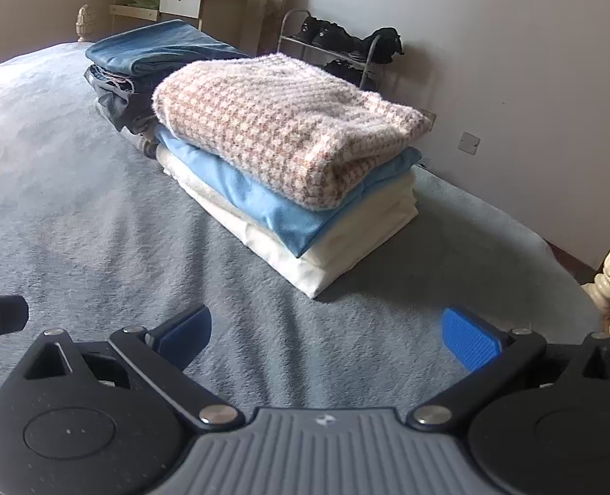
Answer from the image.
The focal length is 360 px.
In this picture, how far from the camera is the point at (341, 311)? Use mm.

389 millimeters

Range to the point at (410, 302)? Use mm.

416 millimeters

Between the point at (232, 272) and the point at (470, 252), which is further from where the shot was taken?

The point at (470, 252)

